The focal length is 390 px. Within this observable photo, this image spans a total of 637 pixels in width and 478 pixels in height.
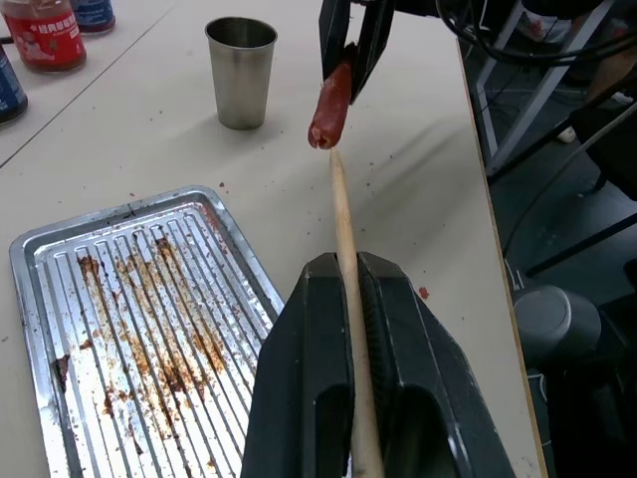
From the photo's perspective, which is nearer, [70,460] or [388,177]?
[70,460]

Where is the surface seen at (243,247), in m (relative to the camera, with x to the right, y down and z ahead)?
(-0.052, 0.005, 0.275)

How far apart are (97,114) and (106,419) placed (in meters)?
0.297

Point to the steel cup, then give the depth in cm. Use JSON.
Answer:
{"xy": [242, 71], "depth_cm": 33.4}

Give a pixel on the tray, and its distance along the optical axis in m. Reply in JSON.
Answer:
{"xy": [60, 288], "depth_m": 0.239}

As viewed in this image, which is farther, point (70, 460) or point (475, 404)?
point (70, 460)

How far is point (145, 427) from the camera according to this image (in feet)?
0.653

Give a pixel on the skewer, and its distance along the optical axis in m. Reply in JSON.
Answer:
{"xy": [343, 210], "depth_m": 0.111}

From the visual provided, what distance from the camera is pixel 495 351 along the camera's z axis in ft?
0.872

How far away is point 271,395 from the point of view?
60mm

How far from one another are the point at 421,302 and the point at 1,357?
241 mm

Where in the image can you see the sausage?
[330,105]

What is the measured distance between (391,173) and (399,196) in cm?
3.1

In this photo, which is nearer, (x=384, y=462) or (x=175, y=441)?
(x=384, y=462)

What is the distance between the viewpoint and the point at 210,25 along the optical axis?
33.5cm

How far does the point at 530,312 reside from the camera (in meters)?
0.428

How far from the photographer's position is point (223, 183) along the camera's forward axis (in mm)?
331

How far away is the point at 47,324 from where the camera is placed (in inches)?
8.77

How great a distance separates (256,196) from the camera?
32.7cm

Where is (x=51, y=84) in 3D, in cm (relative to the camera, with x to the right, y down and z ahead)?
(-27.0, -15.9, 39.1)

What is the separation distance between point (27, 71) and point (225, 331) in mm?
374
